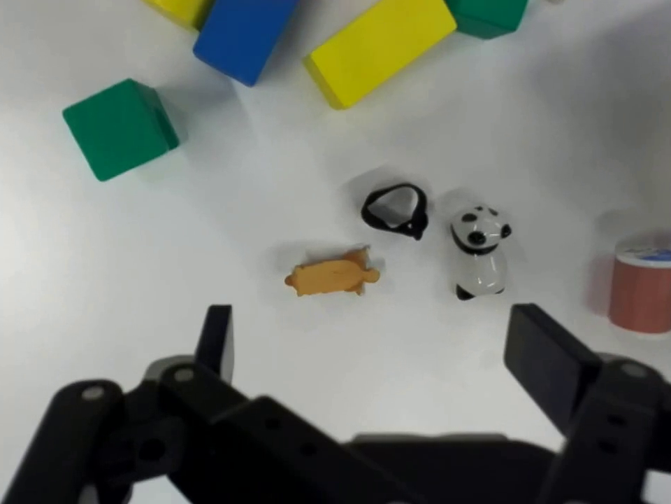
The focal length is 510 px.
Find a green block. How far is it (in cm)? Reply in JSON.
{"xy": [118, 130], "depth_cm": 19.3}
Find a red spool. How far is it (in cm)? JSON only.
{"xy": [644, 294], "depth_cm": 27.0}
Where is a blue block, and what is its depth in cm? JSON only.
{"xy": [246, 34], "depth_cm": 21.5}
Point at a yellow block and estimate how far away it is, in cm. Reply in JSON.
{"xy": [379, 50], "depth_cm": 22.1}
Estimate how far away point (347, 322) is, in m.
0.289
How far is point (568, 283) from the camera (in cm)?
29.2
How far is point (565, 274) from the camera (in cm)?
29.1
